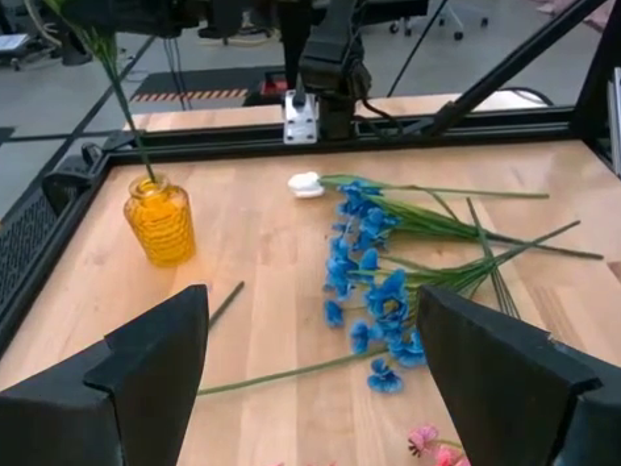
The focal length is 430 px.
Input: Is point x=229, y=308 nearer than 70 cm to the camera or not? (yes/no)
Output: Yes.
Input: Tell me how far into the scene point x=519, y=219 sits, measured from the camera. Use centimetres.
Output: 53.2
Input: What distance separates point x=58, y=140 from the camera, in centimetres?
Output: 251.7
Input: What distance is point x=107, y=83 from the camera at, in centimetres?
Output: 313.3
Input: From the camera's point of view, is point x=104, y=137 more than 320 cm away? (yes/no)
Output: No.
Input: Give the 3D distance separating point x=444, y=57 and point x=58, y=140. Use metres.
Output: 2.681
